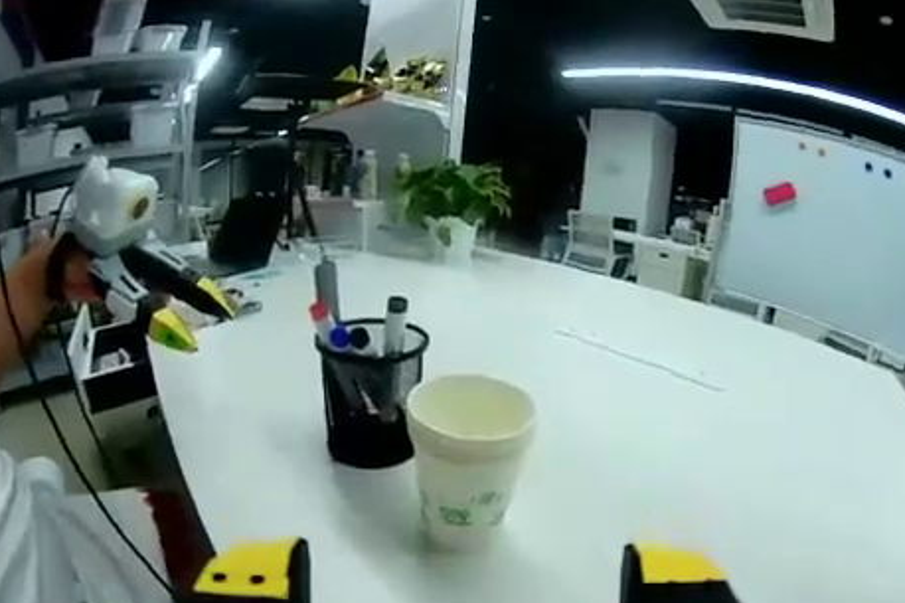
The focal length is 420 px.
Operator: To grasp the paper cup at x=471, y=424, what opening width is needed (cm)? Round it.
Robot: about 6 cm
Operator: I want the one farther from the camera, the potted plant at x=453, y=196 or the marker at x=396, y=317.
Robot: the potted plant
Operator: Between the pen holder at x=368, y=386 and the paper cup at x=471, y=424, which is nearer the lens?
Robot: the paper cup
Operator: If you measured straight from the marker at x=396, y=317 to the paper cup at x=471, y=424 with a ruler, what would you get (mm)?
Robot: about 88 mm
